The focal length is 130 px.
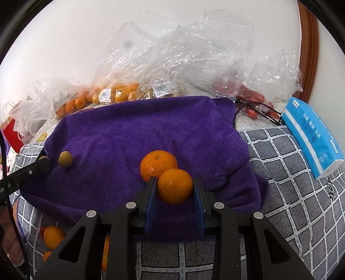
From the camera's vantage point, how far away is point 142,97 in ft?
0.92

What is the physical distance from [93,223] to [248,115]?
291 millimetres

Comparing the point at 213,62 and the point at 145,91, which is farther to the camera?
the point at 145,91

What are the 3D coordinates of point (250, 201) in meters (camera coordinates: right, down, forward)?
(0.066, 0.048, 0.095)

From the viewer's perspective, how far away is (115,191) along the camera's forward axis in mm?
141

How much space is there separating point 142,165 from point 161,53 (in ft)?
0.87

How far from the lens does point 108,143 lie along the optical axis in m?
0.20

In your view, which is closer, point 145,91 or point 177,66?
point 177,66

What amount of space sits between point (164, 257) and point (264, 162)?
0.579ft

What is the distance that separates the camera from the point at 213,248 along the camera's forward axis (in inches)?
3.71

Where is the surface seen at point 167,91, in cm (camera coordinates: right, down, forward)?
(-1.5, -11.8, 26.7)

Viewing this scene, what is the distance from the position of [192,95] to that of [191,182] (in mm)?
208

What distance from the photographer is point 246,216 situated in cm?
6.7

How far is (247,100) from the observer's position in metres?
0.24

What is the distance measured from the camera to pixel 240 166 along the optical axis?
0.12 metres

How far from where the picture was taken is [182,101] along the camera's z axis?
23.1 centimetres

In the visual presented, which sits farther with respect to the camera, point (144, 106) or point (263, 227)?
point (144, 106)

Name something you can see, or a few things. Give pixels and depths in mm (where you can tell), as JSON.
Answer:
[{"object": "small round orange citrus fruit", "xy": [175, 186], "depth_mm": 100}, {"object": "slightly larger orange", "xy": [158, 164], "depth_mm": 132}, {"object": "grey checked cloth", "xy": [291, 172]}, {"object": "blue tissue pack", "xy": [312, 134]}]
